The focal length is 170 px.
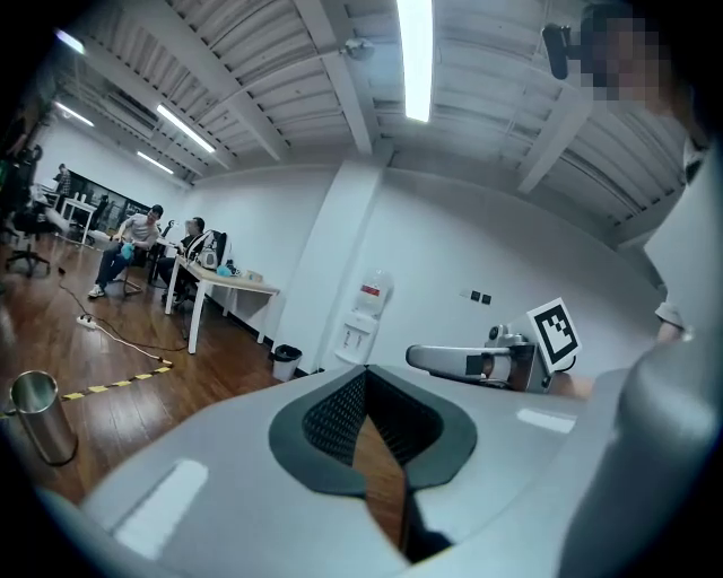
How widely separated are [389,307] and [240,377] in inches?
60.74

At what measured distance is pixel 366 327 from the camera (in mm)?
1451

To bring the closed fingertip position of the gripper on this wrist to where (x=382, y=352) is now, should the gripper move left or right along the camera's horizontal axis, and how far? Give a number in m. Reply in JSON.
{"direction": "right", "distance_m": 0.197}

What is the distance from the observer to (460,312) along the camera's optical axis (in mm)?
1535

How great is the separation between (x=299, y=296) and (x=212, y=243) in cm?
109.8

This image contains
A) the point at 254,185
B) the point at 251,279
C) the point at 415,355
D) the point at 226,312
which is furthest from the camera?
the point at 254,185

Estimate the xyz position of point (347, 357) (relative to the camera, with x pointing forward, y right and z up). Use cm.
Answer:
(144.7, -13.3, -66.3)

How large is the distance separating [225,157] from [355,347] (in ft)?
14.88

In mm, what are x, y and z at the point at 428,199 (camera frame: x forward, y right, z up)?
(1766, 759, 964)

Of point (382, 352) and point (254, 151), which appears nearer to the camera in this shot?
point (382, 352)

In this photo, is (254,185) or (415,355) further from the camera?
(254,185)

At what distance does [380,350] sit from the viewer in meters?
1.67

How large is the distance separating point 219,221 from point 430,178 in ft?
12.33

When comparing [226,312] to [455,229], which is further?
[226,312]

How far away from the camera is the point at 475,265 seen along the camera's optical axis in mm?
1558

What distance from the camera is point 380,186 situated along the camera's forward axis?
73.47 inches

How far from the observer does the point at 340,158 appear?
2.10 metres

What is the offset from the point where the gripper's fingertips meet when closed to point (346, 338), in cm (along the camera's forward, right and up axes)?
(138.6, -15.3, -44.4)

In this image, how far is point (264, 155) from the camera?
8.388ft

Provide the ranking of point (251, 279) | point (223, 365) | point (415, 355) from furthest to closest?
point (251, 279) → point (223, 365) → point (415, 355)

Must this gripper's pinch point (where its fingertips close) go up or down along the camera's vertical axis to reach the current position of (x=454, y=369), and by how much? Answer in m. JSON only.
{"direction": "down", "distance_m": 0.031}

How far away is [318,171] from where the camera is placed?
7.227 ft

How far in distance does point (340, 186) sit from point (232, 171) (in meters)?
3.10

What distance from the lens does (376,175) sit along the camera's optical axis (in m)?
1.74

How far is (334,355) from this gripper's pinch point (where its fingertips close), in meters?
1.51

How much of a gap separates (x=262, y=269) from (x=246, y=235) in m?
0.77

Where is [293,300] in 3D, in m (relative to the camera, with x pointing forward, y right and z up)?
(1.730, -0.733, -0.187)
